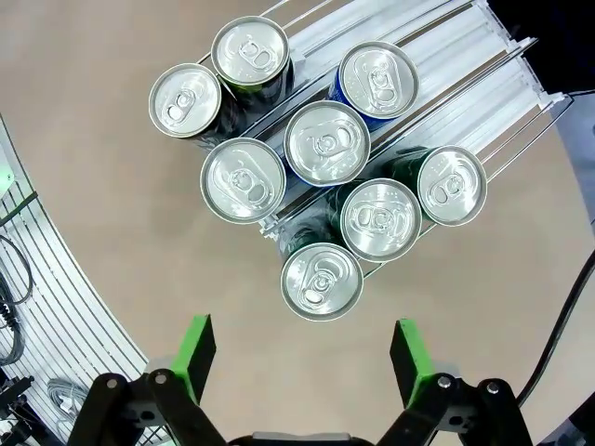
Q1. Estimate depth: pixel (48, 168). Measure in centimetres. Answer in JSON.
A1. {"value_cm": 32.9}

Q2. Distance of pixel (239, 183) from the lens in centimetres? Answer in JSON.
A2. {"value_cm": 19.5}

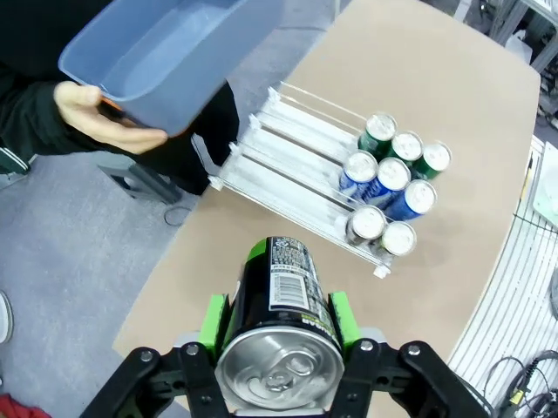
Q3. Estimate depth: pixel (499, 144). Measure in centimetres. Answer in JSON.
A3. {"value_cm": 59.6}

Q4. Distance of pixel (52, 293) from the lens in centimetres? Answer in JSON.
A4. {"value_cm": 149.8}

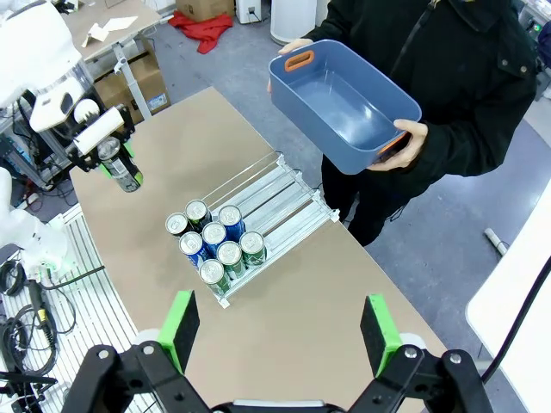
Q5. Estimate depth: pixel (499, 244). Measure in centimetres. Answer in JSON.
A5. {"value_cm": 167.7}

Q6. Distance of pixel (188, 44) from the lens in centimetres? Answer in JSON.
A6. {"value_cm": 250.3}

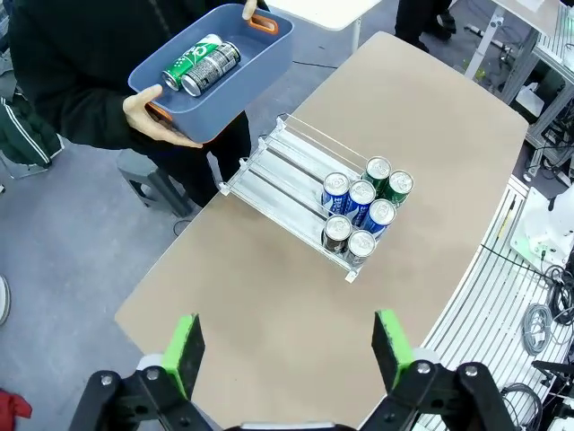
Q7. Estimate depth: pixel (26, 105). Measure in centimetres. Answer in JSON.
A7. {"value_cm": 144.2}

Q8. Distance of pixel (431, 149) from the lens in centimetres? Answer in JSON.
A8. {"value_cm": 78.6}

